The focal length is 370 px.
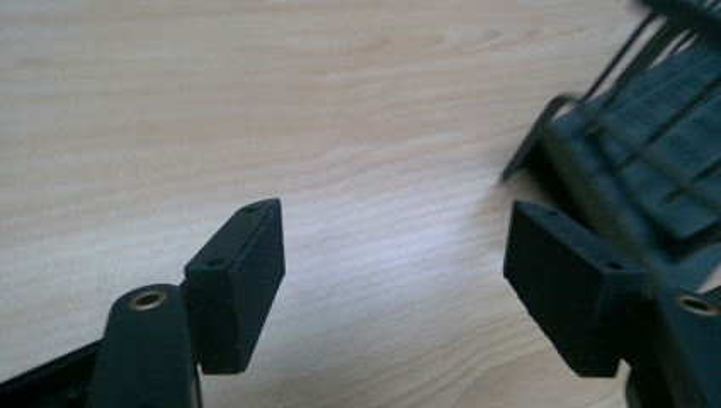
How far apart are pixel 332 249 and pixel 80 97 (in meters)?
0.16

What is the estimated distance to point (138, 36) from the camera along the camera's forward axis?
22.6 centimetres

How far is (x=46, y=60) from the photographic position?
205mm

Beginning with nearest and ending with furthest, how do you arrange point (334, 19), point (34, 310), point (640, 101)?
point (34, 310) → point (640, 101) → point (334, 19)

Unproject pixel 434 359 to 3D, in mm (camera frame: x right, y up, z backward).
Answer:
(29, -61, -144)

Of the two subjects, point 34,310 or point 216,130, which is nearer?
point 34,310

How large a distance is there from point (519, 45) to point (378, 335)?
0.24 m

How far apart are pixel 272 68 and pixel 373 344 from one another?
0.17 m

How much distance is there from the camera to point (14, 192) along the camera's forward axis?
0.16 meters

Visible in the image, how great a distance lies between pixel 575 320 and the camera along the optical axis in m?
0.07

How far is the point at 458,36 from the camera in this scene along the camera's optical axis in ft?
0.90

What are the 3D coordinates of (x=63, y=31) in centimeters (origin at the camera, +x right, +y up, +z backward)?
(-17.9, 10.4, -22.0)

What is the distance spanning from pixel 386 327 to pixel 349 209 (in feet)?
0.19

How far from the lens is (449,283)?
0.537ft

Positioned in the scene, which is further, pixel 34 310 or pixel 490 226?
pixel 490 226

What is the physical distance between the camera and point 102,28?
22.7cm

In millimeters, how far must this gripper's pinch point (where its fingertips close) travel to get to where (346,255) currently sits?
56

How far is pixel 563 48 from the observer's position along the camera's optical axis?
283mm

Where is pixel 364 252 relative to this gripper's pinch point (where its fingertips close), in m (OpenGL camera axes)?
(-0.008, -0.014, -0.053)

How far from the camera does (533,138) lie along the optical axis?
0.18 metres

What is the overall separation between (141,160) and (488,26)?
26.1cm

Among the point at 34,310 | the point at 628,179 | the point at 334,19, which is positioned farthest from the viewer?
the point at 334,19

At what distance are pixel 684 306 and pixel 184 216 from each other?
6.62 inches

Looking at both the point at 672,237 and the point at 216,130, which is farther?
the point at 216,130

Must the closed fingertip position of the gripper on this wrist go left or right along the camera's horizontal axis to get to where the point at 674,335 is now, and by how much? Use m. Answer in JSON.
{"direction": "right", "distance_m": 0.037}

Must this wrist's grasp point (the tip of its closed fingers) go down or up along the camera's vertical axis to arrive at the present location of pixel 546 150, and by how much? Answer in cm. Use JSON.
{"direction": "up", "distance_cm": 3.3}

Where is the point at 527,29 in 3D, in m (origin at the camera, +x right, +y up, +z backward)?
(0.133, 0.139, -0.292)
